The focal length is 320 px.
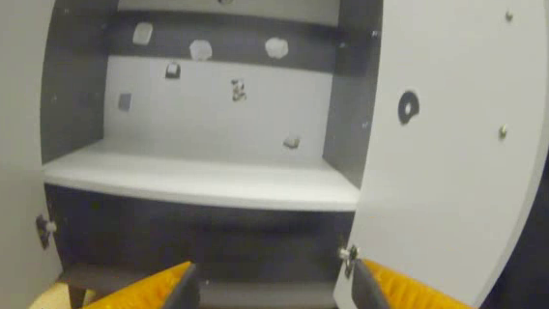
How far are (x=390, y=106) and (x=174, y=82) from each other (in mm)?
463

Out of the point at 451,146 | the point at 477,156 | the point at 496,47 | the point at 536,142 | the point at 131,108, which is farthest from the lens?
the point at 131,108

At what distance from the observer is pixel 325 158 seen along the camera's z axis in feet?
2.274

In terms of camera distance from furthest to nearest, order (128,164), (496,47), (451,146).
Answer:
(128,164) → (451,146) → (496,47)

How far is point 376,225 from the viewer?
38.2 cm

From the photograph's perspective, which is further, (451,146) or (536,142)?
(451,146)

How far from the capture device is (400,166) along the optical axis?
13.25 inches

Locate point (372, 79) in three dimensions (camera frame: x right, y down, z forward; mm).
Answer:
(151, -129, 447)

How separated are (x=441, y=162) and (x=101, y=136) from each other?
2.145ft

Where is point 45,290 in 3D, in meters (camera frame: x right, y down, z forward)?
(-0.359, 0.250, 0.347)

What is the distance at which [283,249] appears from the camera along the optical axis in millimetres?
585

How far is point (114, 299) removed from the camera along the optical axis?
0.102 meters

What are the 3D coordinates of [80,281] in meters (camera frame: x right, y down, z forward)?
(-0.319, 0.244, 0.401)

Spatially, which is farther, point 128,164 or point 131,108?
point 131,108

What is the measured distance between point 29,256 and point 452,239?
51.8cm

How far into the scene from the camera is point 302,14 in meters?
0.626

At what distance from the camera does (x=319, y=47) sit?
650mm

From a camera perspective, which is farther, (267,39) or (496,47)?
(267,39)

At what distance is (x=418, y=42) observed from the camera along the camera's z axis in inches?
11.86

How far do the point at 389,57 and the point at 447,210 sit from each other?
23.7 cm

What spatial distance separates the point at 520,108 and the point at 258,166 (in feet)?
1.536

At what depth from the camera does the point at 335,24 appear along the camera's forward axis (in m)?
0.640

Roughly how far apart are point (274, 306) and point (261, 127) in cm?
41.7
